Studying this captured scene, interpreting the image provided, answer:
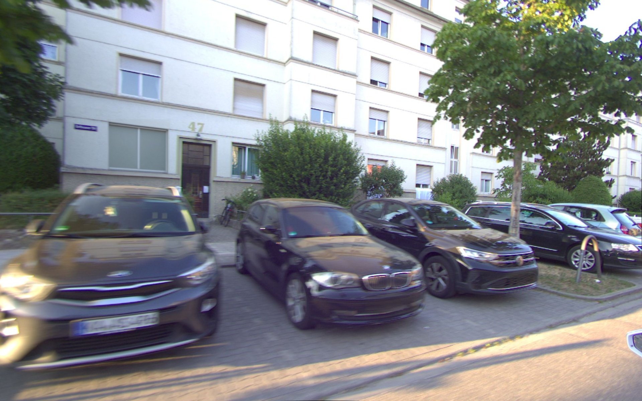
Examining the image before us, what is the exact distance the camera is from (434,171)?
23.3 m

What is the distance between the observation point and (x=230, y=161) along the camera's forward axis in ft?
54.2

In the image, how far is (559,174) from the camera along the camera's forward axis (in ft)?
90.2

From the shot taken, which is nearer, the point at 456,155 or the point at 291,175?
the point at 291,175

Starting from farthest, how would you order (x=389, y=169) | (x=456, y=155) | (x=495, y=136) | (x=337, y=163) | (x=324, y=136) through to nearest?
(x=456, y=155) > (x=389, y=169) > (x=324, y=136) > (x=337, y=163) > (x=495, y=136)

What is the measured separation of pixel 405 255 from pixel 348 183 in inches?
415

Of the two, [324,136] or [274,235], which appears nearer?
[274,235]

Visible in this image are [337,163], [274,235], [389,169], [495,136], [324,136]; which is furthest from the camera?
[389,169]

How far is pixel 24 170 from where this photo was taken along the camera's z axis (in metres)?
14.0

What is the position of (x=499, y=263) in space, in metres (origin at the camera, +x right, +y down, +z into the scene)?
(2.61, 0.87, 4.87)

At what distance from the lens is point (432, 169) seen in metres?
23.2

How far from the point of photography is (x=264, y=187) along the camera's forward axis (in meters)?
16.5

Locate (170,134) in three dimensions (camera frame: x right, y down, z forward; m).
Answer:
(-6.83, -2.91, 14.64)

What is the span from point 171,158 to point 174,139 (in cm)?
81

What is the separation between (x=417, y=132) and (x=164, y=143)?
15900 mm

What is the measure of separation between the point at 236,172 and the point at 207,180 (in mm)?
1470

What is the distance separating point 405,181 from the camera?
72.0 feet

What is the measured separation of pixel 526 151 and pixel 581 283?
8.74 ft

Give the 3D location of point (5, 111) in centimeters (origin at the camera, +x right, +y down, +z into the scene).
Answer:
(-891, -246, 922)

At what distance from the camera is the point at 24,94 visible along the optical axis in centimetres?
948

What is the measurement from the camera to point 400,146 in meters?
21.6

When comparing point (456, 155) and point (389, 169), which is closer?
point (389, 169)

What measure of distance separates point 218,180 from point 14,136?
8.70 metres
